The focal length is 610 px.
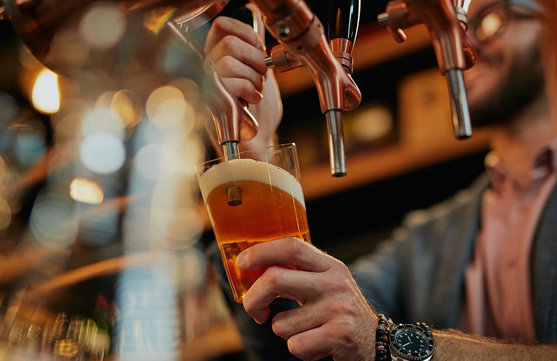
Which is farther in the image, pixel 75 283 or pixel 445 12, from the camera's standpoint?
pixel 75 283

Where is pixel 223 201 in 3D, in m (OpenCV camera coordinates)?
(-0.06, 0.02, 0.67)

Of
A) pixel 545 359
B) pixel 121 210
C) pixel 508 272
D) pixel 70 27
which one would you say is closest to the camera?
pixel 70 27

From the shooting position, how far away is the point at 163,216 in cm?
261

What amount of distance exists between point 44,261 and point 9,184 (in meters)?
0.86

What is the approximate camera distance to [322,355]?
753mm

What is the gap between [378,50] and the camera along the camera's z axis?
2165 millimetres

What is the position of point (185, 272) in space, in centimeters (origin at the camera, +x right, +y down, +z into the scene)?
(-37, 37, 241)

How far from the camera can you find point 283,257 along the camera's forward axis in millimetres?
672

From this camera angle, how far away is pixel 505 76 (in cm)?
183

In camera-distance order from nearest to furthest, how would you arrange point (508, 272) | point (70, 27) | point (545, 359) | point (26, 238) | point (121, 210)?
point (70, 27) < point (545, 359) < point (508, 272) < point (121, 210) < point (26, 238)

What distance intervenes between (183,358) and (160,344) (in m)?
0.40

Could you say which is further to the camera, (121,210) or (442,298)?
(121,210)

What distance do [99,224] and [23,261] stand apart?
0.65 m

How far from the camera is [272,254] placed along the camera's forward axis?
2.18 feet

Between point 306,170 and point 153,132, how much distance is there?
83cm

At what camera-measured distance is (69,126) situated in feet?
10.0

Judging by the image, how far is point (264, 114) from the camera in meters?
1.09

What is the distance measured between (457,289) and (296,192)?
1113 mm

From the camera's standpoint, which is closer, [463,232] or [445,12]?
[445,12]

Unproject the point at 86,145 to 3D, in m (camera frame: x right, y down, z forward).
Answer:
(-0.92, -0.17, 2.89)

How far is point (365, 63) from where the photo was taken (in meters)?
2.18

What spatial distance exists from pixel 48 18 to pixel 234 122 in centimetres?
22
